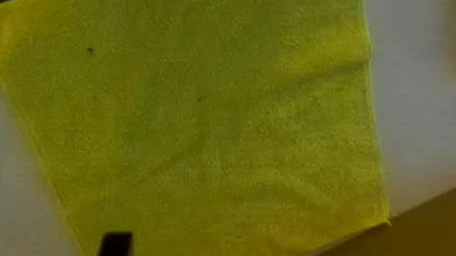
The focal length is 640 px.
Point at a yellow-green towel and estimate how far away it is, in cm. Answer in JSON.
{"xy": [181, 63], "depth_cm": 56.4}
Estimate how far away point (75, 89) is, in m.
0.56
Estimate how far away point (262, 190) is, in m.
0.65
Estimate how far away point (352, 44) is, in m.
0.59
